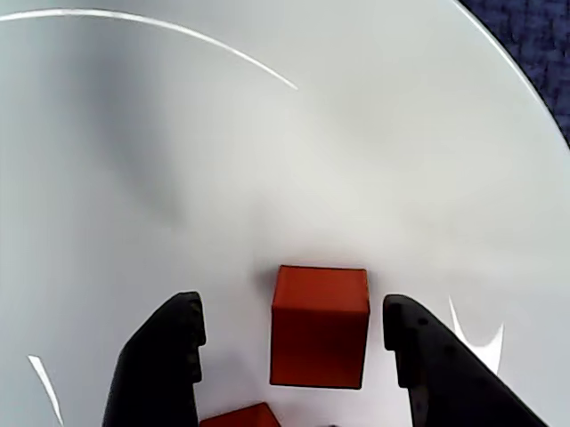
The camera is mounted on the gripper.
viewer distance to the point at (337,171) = 11.1 centimeters.
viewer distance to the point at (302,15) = 10.2 centimeters.
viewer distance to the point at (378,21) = 10.2 centimeters.
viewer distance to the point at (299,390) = 12.7 centimeters.
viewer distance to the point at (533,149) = 10.7 centimeters.
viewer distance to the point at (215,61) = 10.5 centimeters.
